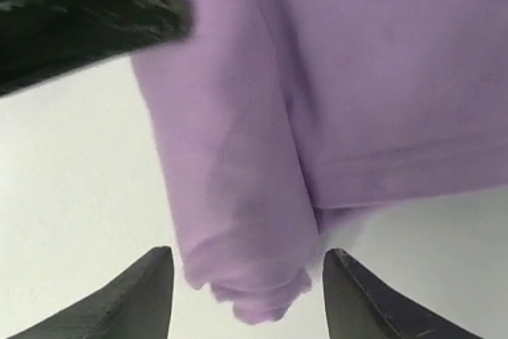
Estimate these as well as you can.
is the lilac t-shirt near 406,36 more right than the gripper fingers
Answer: yep
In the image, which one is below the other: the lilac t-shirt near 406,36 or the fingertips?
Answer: the fingertips
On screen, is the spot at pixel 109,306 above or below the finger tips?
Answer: below
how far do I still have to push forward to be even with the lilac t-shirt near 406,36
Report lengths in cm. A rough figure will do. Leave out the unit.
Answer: 8
